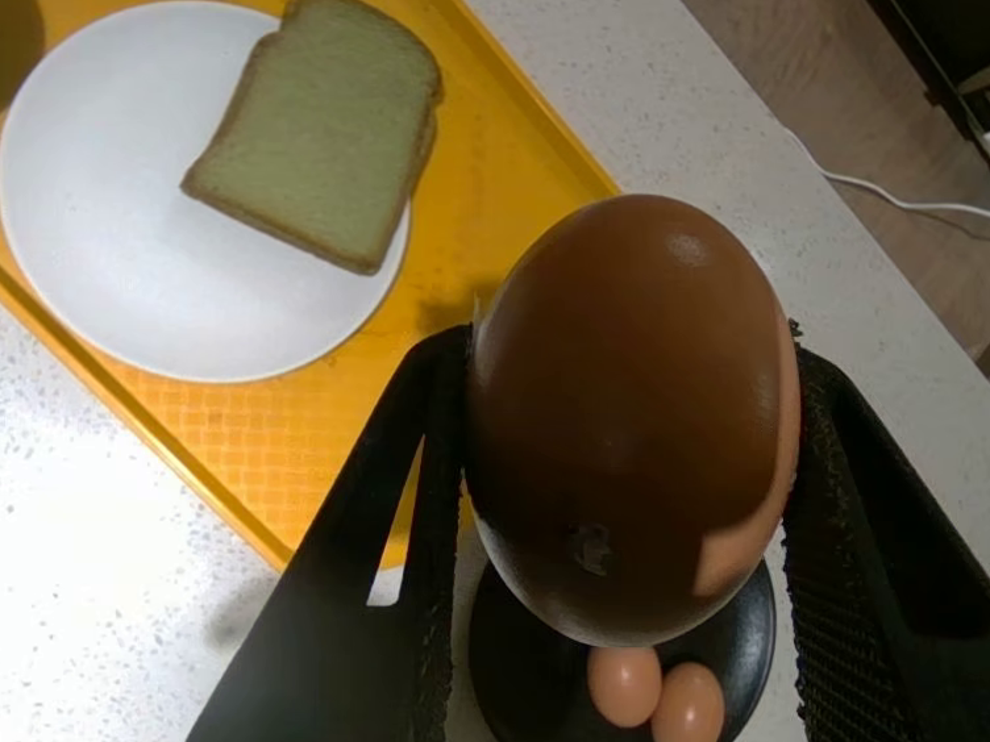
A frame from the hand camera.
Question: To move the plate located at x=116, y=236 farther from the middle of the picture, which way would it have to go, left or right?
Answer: left

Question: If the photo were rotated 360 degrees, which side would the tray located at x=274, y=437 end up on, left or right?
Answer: left

